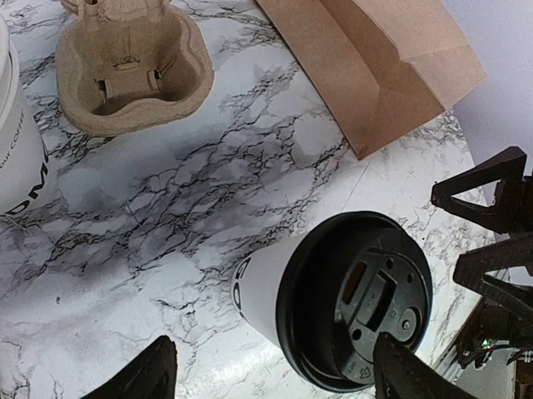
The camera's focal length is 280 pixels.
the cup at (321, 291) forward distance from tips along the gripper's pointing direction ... 17 mm.
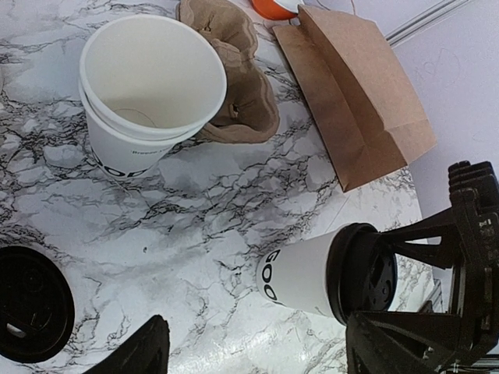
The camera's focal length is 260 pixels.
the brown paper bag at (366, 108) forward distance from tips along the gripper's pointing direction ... 298 mm.
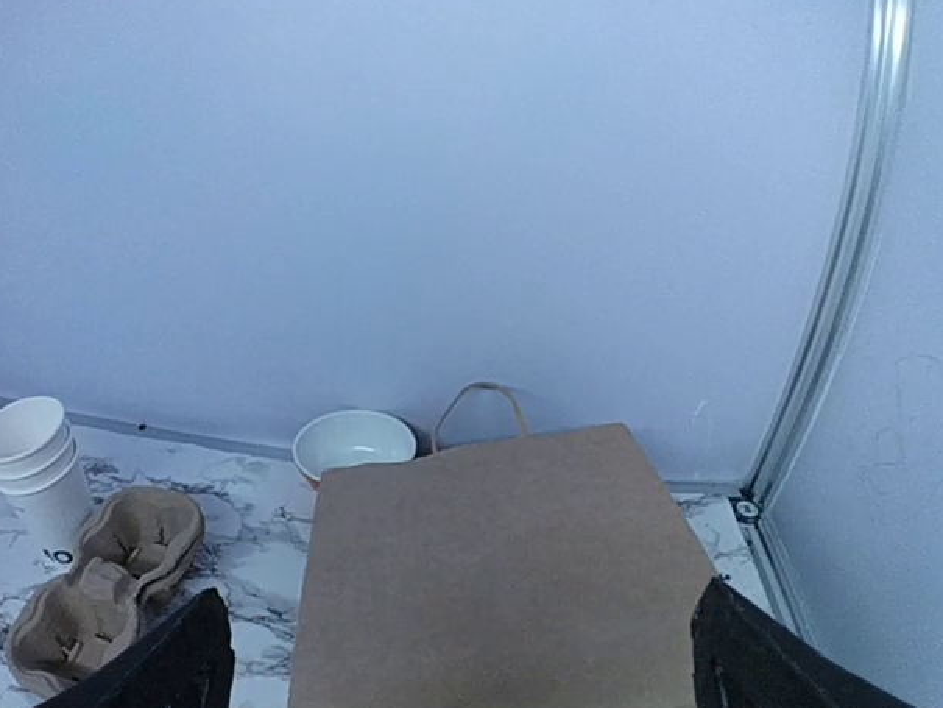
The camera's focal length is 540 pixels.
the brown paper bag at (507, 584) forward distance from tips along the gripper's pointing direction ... 145 mm.
